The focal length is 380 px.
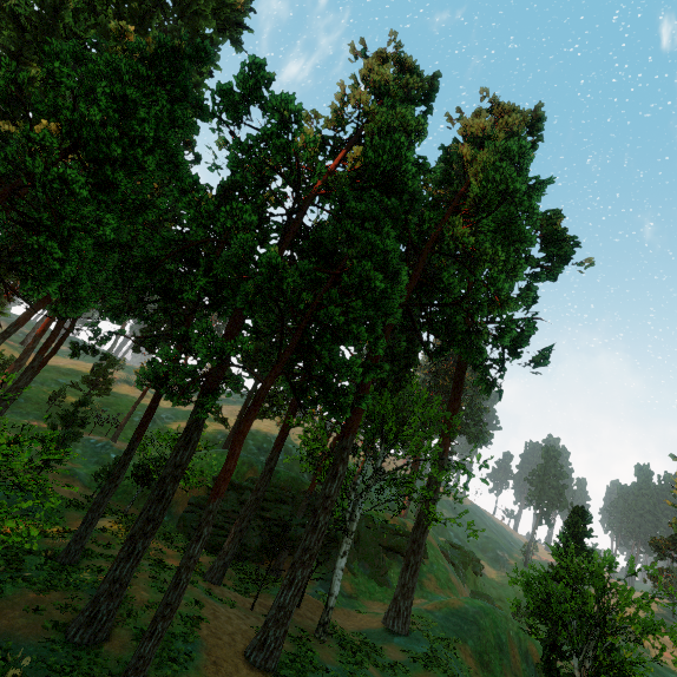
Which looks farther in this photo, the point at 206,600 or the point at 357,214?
the point at 206,600

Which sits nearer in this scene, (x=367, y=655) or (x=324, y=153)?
(x=367, y=655)

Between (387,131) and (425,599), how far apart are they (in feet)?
139

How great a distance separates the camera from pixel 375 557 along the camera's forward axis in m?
40.0

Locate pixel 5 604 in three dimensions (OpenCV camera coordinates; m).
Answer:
(-11.72, 9.41, 13.55)

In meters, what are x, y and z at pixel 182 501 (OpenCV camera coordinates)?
(-14.19, 14.97, 34.72)

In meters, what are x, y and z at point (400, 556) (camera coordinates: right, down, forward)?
(7.27, 25.19, 42.69)

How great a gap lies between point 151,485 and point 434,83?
37380 millimetres

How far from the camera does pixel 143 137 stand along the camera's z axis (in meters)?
14.7

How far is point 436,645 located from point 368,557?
46.4 feet

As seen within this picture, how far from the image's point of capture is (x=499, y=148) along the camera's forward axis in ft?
83.3

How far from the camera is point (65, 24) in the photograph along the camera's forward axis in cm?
3915

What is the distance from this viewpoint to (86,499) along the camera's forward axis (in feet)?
96.5

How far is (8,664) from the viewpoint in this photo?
11.2 metres

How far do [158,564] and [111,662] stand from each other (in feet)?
33.8

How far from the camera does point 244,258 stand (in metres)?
15.9

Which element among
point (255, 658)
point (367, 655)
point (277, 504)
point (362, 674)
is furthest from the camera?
point (277, 504)

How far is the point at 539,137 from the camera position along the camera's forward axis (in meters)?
30.6

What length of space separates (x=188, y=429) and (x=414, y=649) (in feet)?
78.0

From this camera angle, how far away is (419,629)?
28.0 meters

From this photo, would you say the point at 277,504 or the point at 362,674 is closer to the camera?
the point at 362,674

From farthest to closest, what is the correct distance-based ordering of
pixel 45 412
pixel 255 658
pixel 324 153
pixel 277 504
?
1. pixel 45 412
2. pixel 277 504
3. pixel 324 153
4. pixel 255 658

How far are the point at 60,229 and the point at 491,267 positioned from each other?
22.3 m
